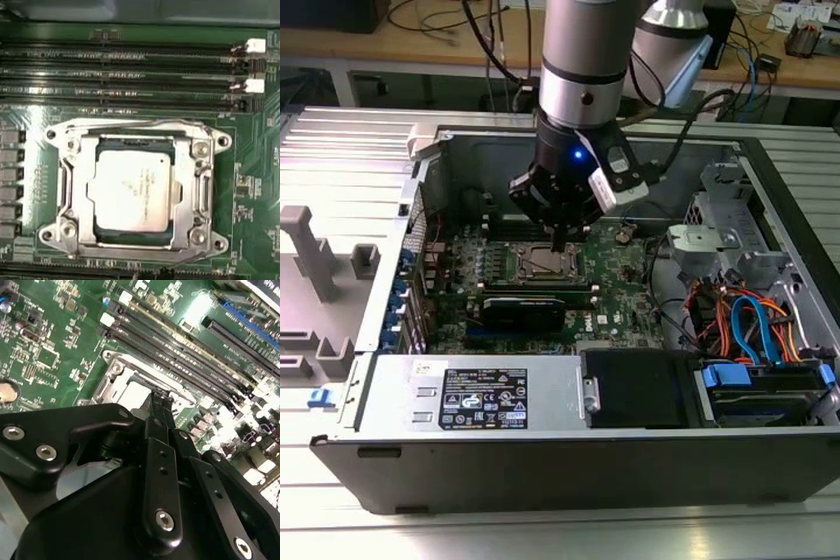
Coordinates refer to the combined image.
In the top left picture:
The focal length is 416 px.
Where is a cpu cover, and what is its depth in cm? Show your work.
Pixel: (203, 190)
Edges: (132, 260), (136, 120)
Size in the image = sqrt((136 - 132)^2 + (260 - 120)^2) = 140 px
True size: about 7.6 cm
Depth = focal length * true size / size in the image = 416 * 7.6 / 140 = 22.6 cm
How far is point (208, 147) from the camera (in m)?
0.220
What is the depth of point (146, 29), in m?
0.229
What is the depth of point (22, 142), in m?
0.230
